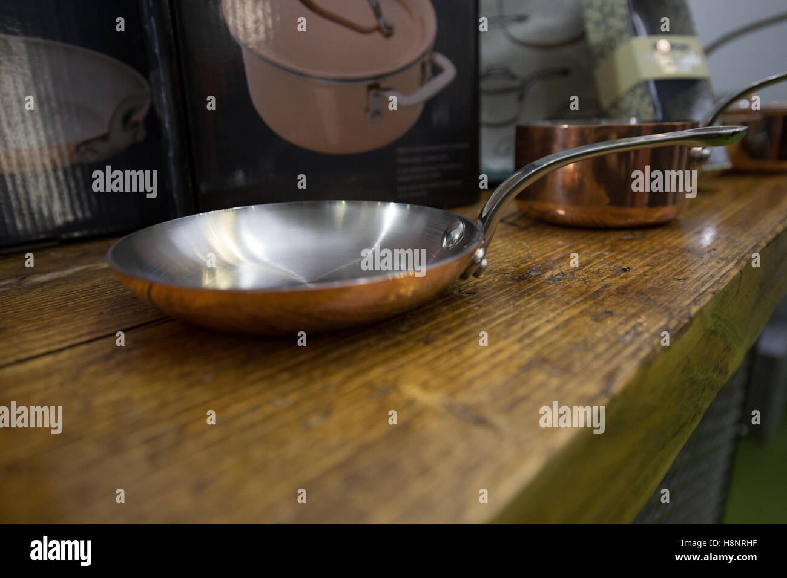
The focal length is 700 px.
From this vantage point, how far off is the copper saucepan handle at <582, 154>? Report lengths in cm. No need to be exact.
39 centimeters
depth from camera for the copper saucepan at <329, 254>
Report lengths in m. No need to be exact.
0.42 meters
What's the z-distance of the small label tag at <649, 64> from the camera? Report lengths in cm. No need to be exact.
63 centimeters
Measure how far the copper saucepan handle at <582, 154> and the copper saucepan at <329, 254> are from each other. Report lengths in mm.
156 millimeters
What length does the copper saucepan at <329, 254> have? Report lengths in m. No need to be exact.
0.35 meters
